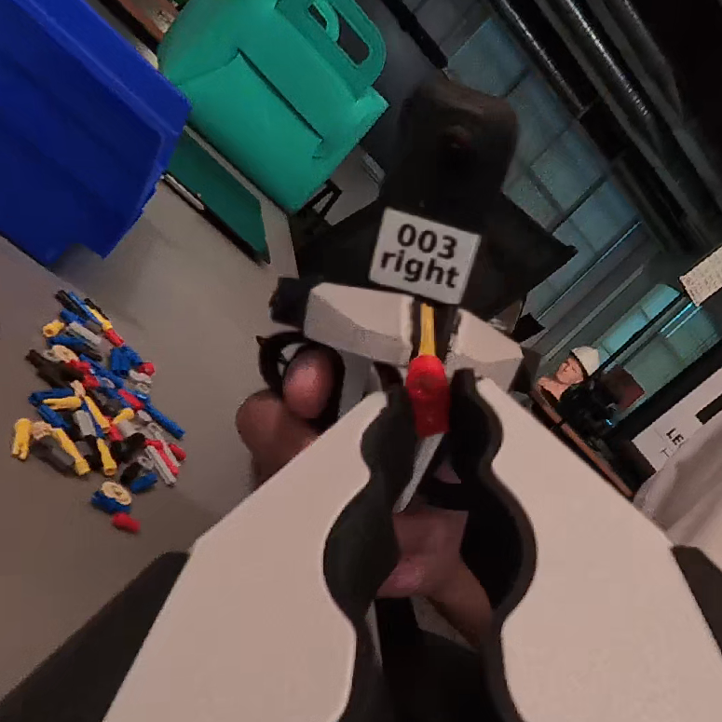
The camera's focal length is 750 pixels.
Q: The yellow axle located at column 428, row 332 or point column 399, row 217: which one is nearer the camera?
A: the yellow axle located at column 428, row 332
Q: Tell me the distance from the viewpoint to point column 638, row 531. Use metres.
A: approx. 0.094 meters
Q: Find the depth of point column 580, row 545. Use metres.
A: approx. 0.092 meters
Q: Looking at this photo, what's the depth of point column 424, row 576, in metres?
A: approx. 0.293 meters
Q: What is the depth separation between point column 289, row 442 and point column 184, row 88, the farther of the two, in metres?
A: approx. 1.072 meters
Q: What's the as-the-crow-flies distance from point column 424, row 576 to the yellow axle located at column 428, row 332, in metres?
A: approx. 0.155 meters
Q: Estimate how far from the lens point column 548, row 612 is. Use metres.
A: approx. 0.081 meters
